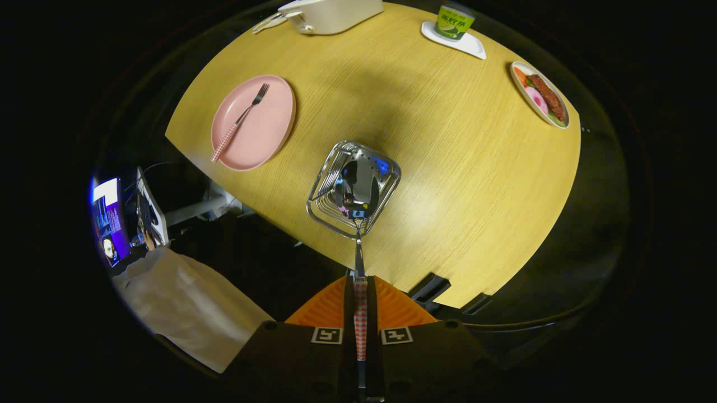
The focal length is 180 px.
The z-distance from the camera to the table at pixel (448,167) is 26.0 centimetres.
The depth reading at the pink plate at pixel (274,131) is 26.1 centimetres.
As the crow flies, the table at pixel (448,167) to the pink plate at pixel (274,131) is 29.6 centimetres.
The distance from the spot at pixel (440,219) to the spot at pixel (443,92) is 25.2 centimetres.
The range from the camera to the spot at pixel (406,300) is 9.9 centimetres.
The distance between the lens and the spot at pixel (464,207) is 27.3 centimetres.
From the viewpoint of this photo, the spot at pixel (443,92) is 22.6 centimetres away.
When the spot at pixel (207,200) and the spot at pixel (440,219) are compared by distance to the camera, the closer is the spot at pixel (440,219).
